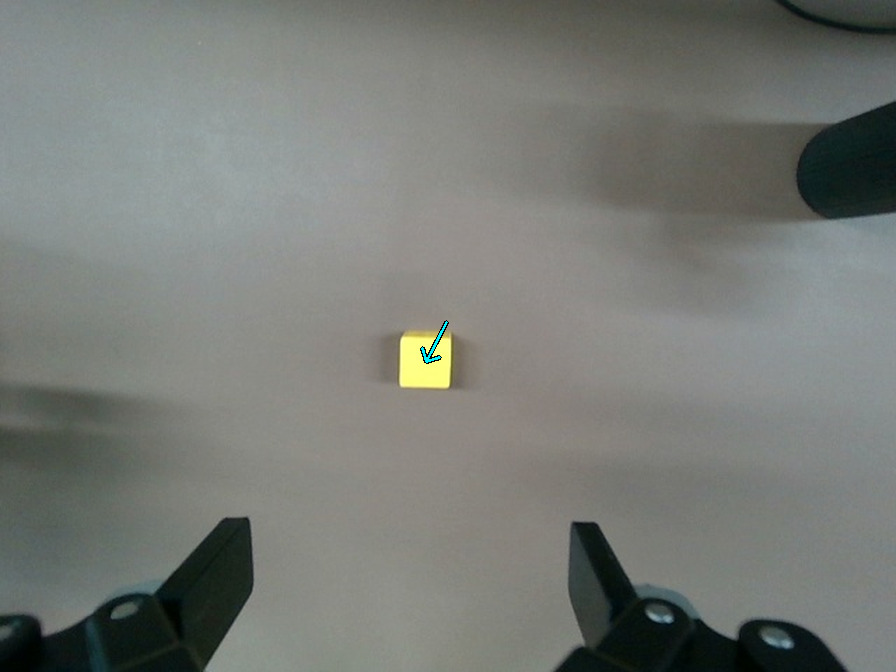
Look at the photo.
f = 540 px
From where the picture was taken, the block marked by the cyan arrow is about 53 cm away.
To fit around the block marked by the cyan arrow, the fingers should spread 5 cm.
